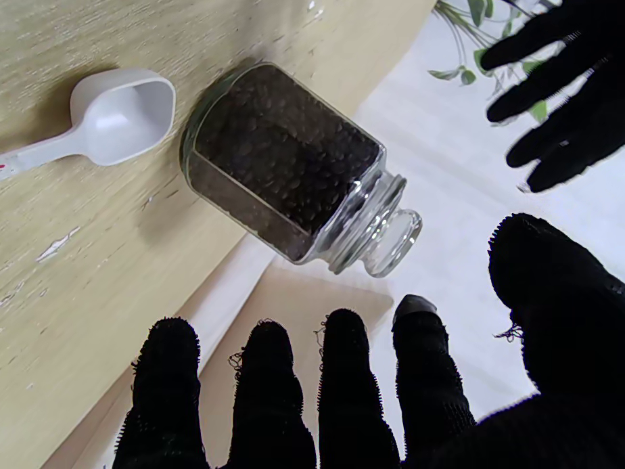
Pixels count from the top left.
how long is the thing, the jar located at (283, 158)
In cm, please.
18 centimetres.
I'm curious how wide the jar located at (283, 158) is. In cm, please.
11 centimetres.
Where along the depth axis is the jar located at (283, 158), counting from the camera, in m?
0.24 metres.
